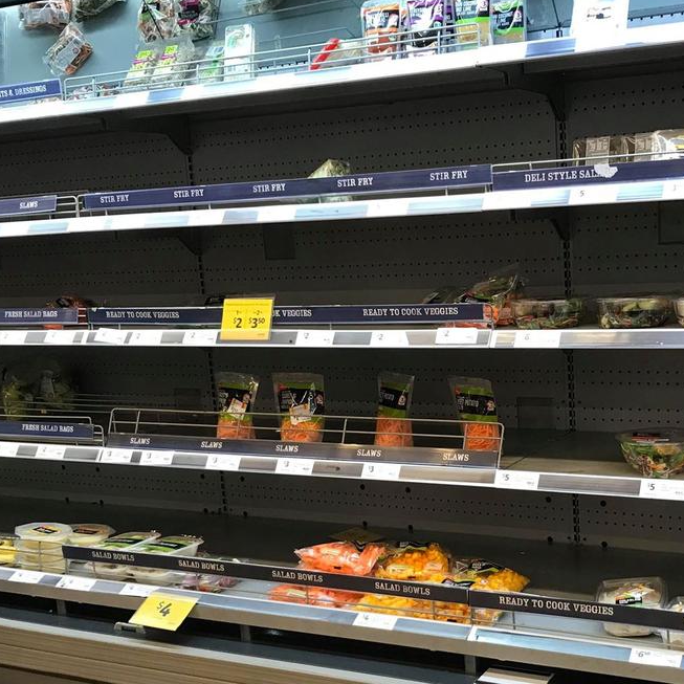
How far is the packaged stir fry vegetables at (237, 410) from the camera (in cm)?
261.9
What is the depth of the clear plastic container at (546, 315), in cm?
216.0
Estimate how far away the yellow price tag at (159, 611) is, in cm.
230.7
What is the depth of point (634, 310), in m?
2.025
